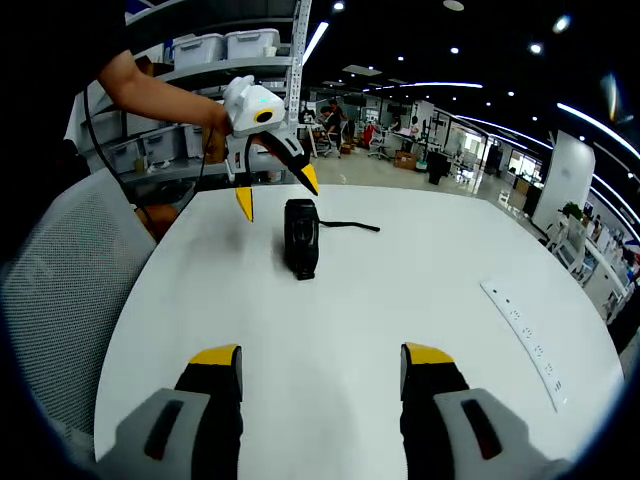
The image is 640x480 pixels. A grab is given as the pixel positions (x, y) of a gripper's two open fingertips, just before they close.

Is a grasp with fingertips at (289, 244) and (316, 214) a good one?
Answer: No

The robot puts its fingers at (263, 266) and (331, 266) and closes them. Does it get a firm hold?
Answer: No

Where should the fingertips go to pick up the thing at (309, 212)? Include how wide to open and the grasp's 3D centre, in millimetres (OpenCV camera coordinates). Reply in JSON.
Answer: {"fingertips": [[277, 230], [326, 231]], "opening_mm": 66, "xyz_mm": [-28, -21, 280]}

